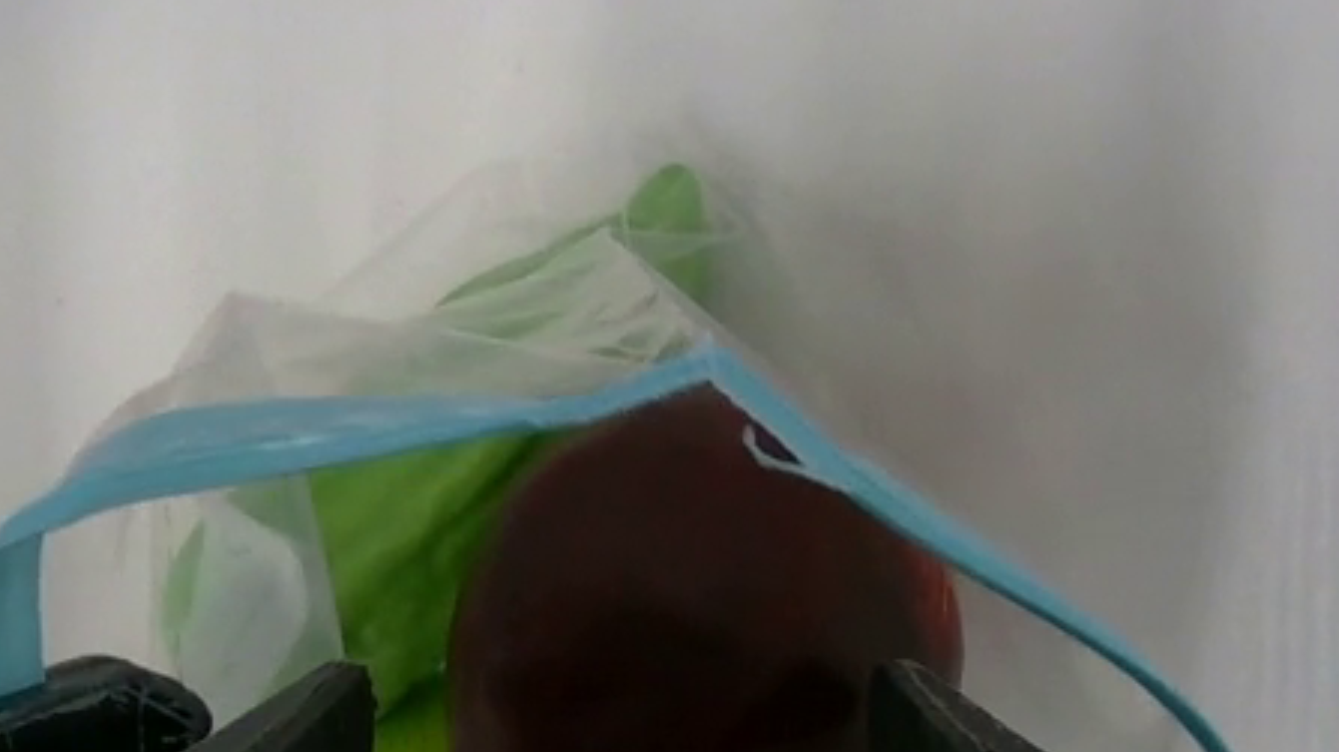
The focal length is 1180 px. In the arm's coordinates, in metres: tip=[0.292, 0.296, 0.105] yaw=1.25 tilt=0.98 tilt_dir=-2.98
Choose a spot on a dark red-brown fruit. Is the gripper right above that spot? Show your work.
Dark red-brown fruit: pixel (678, 621)
Going straight down, the gripper lands at: (617, 684)
Offset right in the image ~ 0.007 m
Offset up in the image ~ 0.008 m
Image right, in the arm's axes = (cos(yaw), sin(yaw)) = (cos(1.25), sin(1.25)) = (0.315, 0.949)
Image up, in the arm's axes = (-sin(yaw), cos(yaw)) = (-0.949, 0.315)
Move = offset right * image right + offset up * image up = 0.007 * (0.315, 0.949) + 0.008 * (-0.949, 0.315) = (-0.005, 0.009) m
Goal = tip + move = (0.292, 0.296) + (-0.005, 0.009) = (0.287, 0.305) m
Length of the move = sqrt((-0.005)**2 + 0.009**2) = 0.010 m
Lined up (within 0.02 m)? 0.010 < 0.02, so yes
